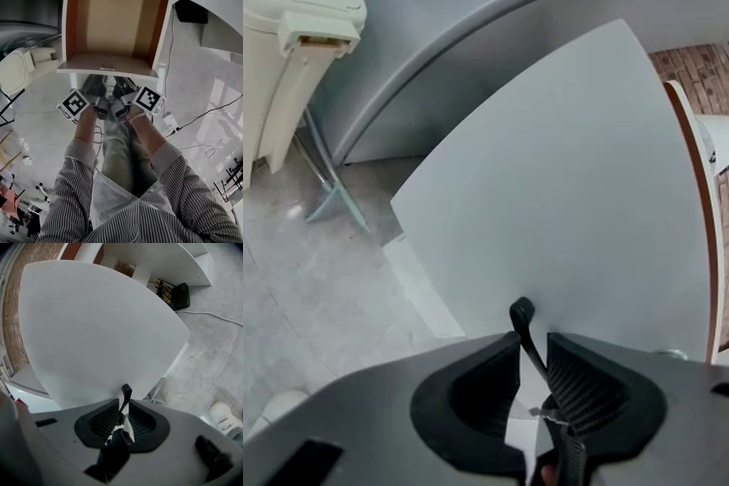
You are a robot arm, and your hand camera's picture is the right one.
depth reading for the point at (x=377, y=299) (mm) ... 502
d(the point at (x=471, y=89), the point at (x=389, y=126)) (mm) ... 241
measured distance the point at (x=377, y=299) to the point at (x=403, y=248) (mm) ... 160
the point at (x=389, y=126) distance from viewpoint (mm) ... 462
nearest pick (the point at (x=393, y=151), the point at (x=365, y=230)) ... point at (x=365, y=230)
the point at (x=403, y=248) depth (from camera) (mm) ... 509
